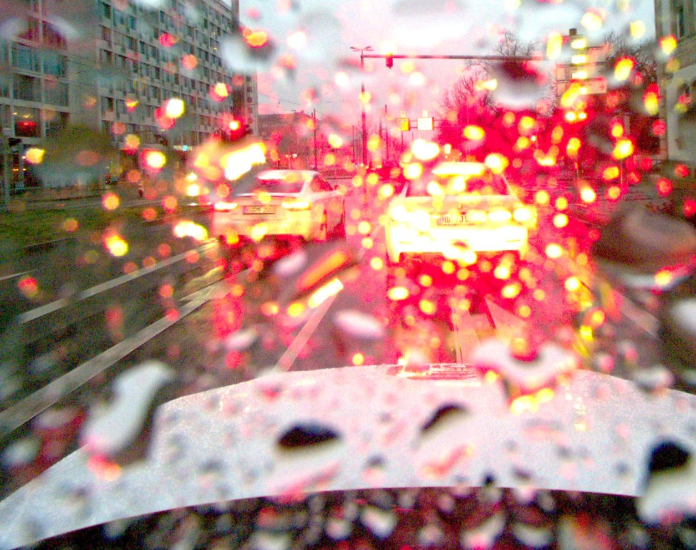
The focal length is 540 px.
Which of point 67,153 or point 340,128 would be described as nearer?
point 340,128

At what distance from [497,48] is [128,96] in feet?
208

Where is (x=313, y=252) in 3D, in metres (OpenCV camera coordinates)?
(-0.52, -0.40, 9.15)

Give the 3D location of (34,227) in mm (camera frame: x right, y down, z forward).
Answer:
(-7731, -1321, 14803)

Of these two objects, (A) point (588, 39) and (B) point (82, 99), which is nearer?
(A) point (588, 39)

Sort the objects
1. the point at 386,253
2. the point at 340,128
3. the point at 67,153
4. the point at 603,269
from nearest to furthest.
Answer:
the point at 386,253 → the point at 603,269 → the point at 340,128 → the point at 67,153

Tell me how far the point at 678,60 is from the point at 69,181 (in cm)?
6394

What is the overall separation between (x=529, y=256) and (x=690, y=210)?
192 inches

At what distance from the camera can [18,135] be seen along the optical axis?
84.0ft

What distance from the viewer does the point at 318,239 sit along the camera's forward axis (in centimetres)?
908

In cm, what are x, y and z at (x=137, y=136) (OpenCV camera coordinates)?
(-2743, -1832, 7355)

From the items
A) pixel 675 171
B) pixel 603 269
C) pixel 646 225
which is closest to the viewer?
pixel 603 269

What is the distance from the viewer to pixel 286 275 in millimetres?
8910

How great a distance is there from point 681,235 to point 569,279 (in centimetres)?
463

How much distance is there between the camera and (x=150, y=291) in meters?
7.18

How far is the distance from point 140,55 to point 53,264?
241 feet

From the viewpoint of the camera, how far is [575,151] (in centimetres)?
571

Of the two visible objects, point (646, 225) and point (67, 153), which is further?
point (67, 153)

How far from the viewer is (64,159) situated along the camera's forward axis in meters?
63.5

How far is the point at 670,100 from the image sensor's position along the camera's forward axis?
1865cm

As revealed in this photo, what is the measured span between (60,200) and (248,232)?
23044mm

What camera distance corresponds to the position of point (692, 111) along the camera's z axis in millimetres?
16873

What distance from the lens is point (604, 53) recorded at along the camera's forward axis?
1712 centimetres
